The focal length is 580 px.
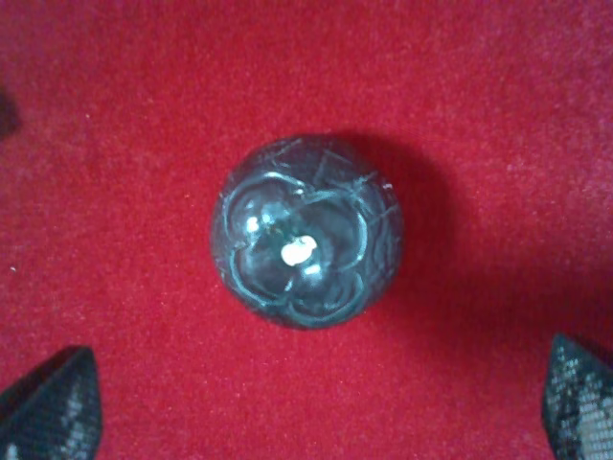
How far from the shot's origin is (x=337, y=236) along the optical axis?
6.19 inches

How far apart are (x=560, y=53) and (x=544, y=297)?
3.31 inches

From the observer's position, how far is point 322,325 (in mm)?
168

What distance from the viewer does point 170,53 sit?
0.658ft

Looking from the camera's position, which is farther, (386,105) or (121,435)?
(121,435)

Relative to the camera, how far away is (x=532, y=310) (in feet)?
0.695

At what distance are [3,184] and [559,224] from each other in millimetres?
199

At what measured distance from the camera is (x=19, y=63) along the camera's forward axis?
20.5 centimetres

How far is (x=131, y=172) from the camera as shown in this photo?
0.691 ft

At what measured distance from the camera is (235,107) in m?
0.203

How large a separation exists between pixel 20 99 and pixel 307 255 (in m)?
0.124

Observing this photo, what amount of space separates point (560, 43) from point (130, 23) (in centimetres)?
14.3

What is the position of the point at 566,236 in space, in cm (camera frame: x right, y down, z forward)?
(9.0, 0.2, 20.5)

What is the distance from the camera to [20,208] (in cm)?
21.6

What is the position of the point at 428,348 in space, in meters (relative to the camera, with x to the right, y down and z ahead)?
(0.045, 0.044, 0.218)

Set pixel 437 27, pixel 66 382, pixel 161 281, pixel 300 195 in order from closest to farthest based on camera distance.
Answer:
pixel 66 382
pixel 300 195
pixel 437 27
pixel 161 281

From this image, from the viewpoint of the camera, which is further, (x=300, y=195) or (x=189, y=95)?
(x=189, y=95)

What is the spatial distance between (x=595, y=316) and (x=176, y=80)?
0.556 ft

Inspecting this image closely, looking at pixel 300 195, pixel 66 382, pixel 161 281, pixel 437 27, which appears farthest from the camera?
pixel 161 281

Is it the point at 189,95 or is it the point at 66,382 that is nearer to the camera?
the point at 66,382

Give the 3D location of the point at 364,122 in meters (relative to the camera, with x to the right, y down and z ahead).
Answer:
(0.019, -0.037, 0.201)

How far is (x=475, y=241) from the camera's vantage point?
208 mm

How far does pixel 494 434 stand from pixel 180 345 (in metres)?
0.124
